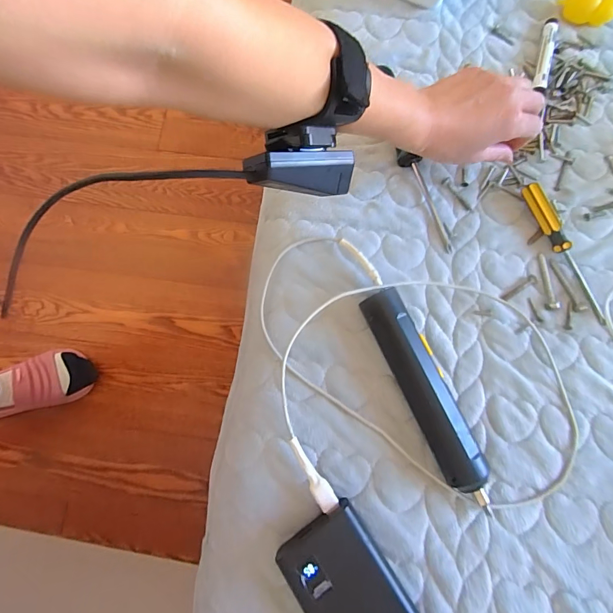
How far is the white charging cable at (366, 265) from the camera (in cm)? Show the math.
Opposite edges: (279, 389), (566, 389)
True size across the view ~ 23.8 cm
Apparent size = 566 - 279 = 287 px
Focal length ~ 400 px
Distance = focal length * true size / apparent size = 400 * 23.8 / 287 = 33.2 cm
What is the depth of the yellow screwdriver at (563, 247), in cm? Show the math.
Opposite edges: (529, 183), (604, 326)
True size across the view ~ 15.1 cm
Apparent size = sqrt((604 - 529)**2 + (326 - 183)**2) = 161 px
Distance = focal length * true size / apparent size = 400 * 15.1 / 161 = 37.5 cm
